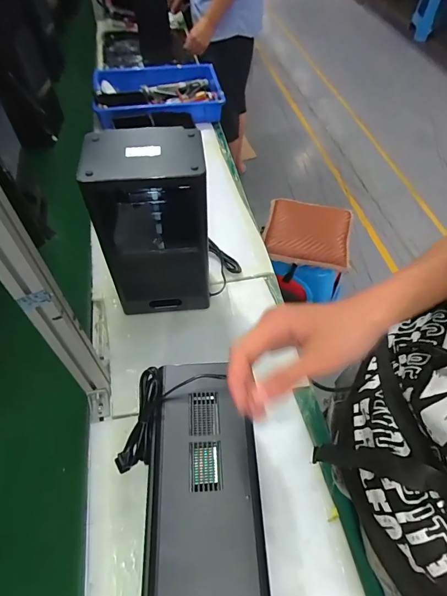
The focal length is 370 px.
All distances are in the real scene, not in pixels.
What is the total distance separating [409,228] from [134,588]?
7.044 ft

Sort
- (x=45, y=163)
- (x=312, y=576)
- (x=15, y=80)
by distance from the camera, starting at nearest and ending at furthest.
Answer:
(x=312, y=576) → (x=15, y=80) → (x=45, y=163)

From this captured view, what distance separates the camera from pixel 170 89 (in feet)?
4.669

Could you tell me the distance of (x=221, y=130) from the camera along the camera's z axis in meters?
1.340

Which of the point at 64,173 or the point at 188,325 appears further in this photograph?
the point at 64,173

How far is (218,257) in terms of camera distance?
932 mm

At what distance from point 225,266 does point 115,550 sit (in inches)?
24.08

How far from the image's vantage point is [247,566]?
424mm

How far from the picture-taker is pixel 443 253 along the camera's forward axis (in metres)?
0.341

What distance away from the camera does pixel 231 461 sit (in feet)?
1.568

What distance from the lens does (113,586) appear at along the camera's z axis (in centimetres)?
55.3

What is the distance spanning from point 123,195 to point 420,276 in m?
0.443

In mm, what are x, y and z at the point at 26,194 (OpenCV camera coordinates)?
(-439, -230, 831)

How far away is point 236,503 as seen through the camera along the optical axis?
0.452 metres

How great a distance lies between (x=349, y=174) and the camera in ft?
6.818

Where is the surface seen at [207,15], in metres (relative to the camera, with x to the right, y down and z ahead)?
(-0.066, -1.149, 1.514)

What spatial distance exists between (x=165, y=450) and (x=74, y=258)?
0.679m

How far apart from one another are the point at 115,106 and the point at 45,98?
22.0cm

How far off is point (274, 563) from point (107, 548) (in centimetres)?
26.0

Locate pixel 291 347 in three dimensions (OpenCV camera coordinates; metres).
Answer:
(0.052, 0.038, 0.287)

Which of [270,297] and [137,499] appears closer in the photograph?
[137,499]

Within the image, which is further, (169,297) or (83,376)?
(169,297)

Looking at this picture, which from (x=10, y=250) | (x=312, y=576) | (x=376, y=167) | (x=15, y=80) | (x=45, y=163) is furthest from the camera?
(x=376, y=167)
